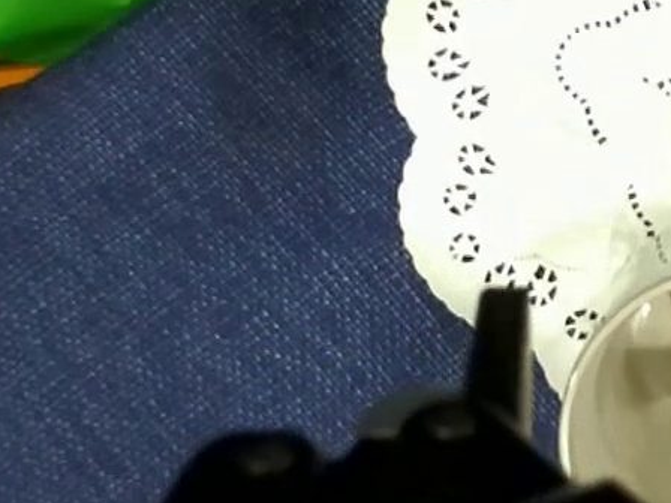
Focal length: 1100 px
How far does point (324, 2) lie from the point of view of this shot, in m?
Around 0.400 m.

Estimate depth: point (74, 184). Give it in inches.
It's 17.4 in away.

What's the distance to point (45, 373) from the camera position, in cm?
That's 46.0 cm.

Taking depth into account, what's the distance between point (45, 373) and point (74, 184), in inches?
About 3.0 in, straight-line.

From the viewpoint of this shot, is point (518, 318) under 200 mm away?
Yes

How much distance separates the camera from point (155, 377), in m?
Point (155, 377) sits about 0.445 m away.

